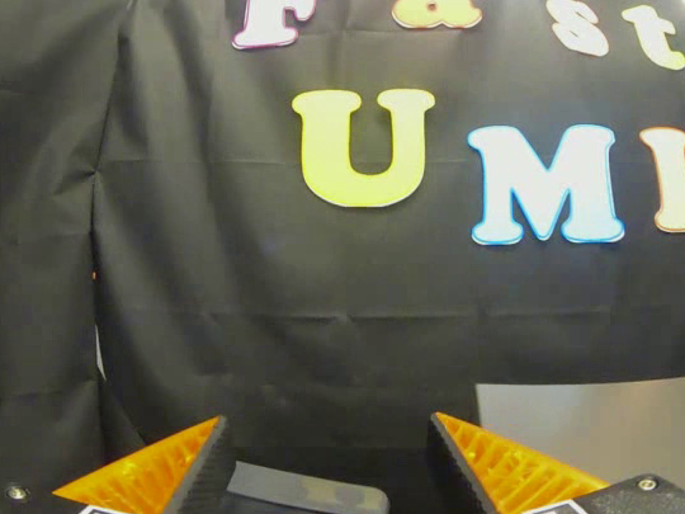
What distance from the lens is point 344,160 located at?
944 millimetres

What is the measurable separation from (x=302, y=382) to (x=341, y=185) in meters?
0.53

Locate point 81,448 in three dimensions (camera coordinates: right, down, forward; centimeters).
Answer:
(-59.6, 50.9, 71.8)

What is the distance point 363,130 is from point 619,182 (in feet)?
2.08

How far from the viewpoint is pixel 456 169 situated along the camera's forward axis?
2.993ft

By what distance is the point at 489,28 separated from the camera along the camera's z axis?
0.87 meters

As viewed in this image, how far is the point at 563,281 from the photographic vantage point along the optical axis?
84.8 cm

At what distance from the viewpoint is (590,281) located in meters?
0.83

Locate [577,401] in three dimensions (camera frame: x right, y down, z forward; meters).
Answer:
(0.229, 0.162, 0.336)

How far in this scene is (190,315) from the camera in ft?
2.97

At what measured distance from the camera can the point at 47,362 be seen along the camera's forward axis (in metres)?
0.69

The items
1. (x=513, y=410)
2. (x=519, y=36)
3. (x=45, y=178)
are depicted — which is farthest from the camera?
(x=519, y=36)

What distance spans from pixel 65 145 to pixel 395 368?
0.97m

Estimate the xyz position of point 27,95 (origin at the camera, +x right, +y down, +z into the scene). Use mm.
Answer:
(-697, -405, 653)

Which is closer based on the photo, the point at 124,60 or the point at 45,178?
the point at 45,178

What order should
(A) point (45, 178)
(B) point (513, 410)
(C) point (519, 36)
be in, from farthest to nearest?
(C) point (519, 36) → (A) point (45, 178) → (B) point (513, 410)

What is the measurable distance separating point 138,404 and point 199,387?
173 mm

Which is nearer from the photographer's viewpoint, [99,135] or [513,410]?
[513,410]

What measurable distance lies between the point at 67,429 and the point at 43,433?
0.07 m

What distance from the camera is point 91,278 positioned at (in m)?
0.83

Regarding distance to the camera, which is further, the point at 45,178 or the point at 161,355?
the point at 161,355

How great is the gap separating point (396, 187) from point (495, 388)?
647mm

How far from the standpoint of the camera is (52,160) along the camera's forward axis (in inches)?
29.15
